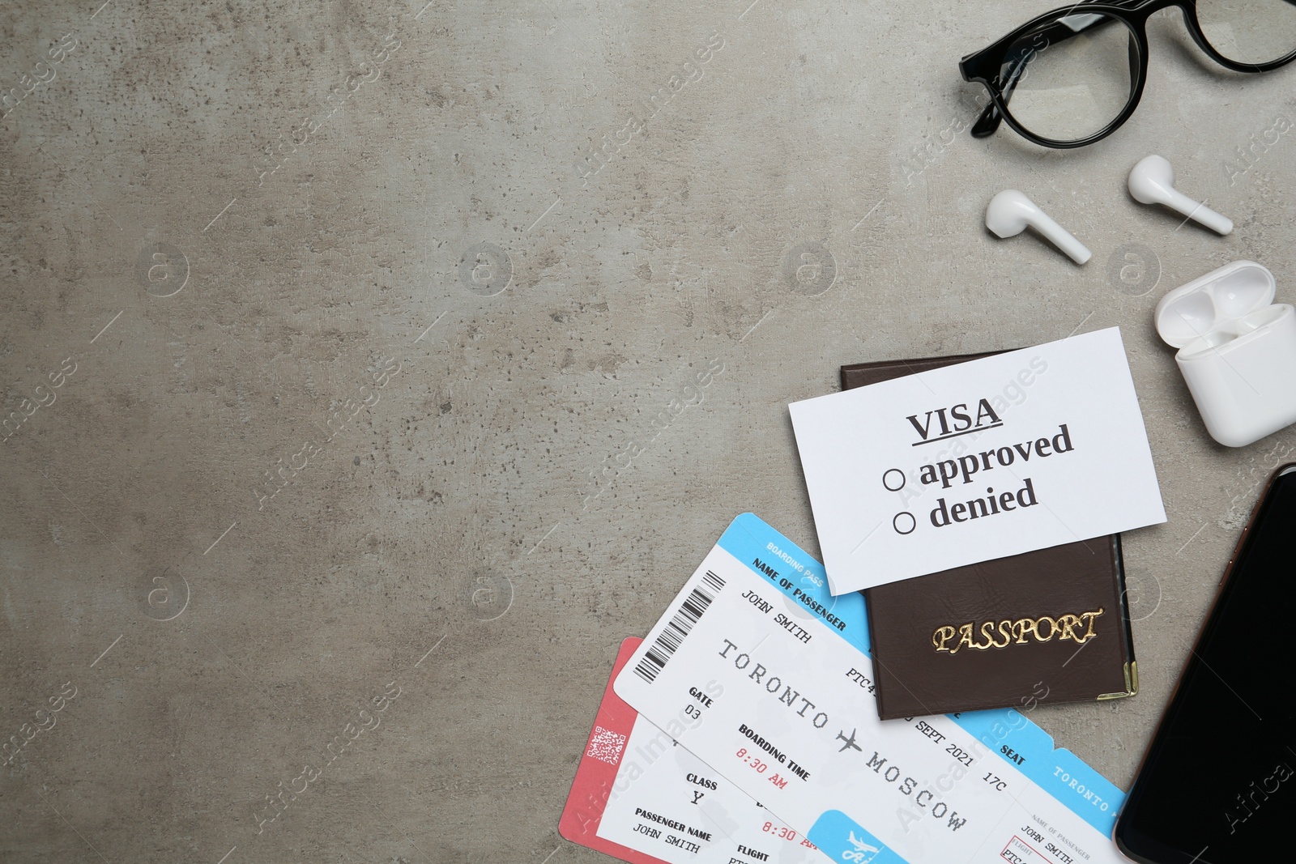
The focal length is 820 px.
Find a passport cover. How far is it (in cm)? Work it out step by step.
Location: (999, 618)
Edge pixels: (841, 385), (1124, 695)
Apparent size = sqrt((1124 - 841)**2 + (695 - 385)**2) = 420 px
Real size ~ 15.5 cm
Distance = focal length * real size / apparent size = 820 * 15.5 / 420 = 30.3 cm
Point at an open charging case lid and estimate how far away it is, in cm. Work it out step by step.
Location: (1217, 308)
Edge pixels: (1159, 333), (1276, 283)
Apparent size = sqrt((1276 - 1159)**2 + (333 - 283)**2) = 127 px
Real size ~ 4.6 cm
Distance = focal length * real size / apparent size = 820 * 4.6 / 127 = 29.7 cm
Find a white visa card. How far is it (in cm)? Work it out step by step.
Location: (976, 460)
Edge pixels: (810, 499), (1142, 423)
Apparent size = sqrt((1142 - 810)**2 + (499 - 423)**2) = 341 px
Real size ~ 12.6 cm
Distance = focal length * real size / apparent size = 820 * 12.6 / 341 = 30.3 cm
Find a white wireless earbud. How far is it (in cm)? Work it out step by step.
Location: (1028, 214)
Edge pixels: (991, 202), (1092, 254)
Apparent size = sqrt((1092 - 991)**2 + (254 - 202)**2) = 114 px
Real size ~ 4.2 cm
Distance = focal length * real size / apparent size = 820 * 4.2 / 114 = 30.2 cm
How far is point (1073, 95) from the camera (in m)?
0.302
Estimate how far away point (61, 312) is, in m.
0.321
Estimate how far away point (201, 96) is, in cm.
31.8
